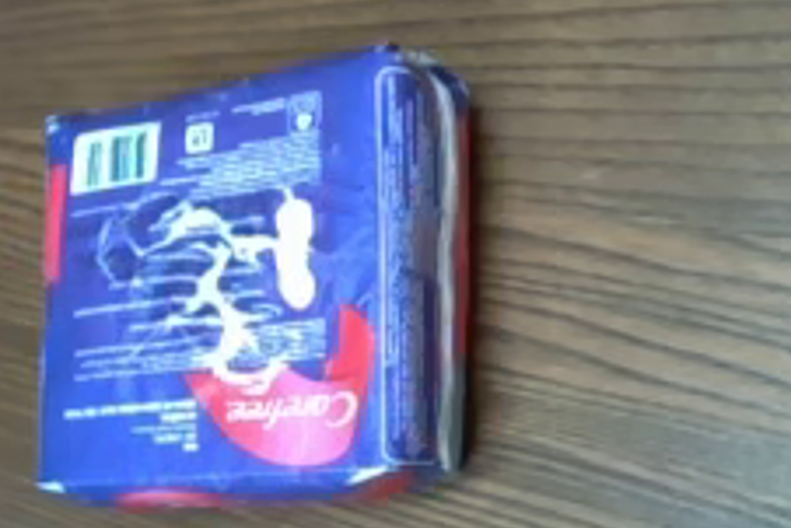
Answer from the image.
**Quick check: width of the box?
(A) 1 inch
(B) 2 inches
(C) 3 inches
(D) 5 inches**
(D) 5 inches

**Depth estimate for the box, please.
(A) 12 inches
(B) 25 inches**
(A) 12 inches

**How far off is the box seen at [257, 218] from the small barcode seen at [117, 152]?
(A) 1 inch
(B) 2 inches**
(B) 2 inches

